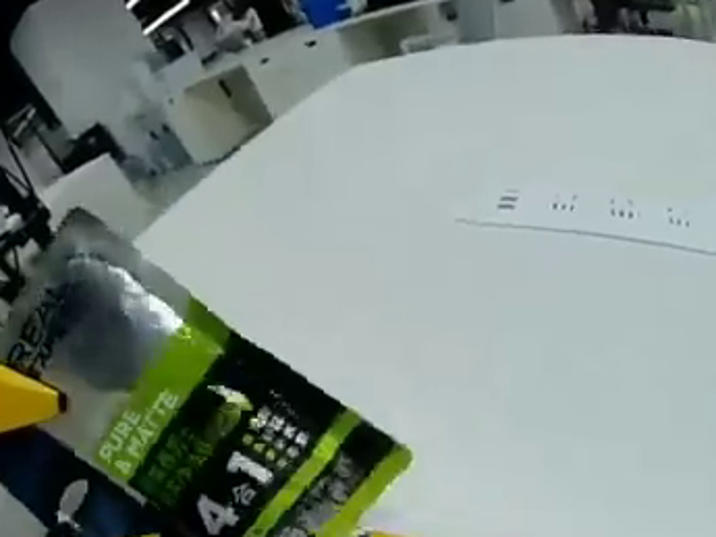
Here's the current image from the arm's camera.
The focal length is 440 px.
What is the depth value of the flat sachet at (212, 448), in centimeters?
13.4 centimeters
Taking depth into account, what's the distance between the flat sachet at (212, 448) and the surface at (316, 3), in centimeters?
264.4 centimeters
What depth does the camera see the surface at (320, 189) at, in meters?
0.437 meters
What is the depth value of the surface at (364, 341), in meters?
0.246 meters
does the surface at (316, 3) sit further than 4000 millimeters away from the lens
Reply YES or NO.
NO
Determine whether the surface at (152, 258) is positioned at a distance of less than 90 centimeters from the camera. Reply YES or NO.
YES
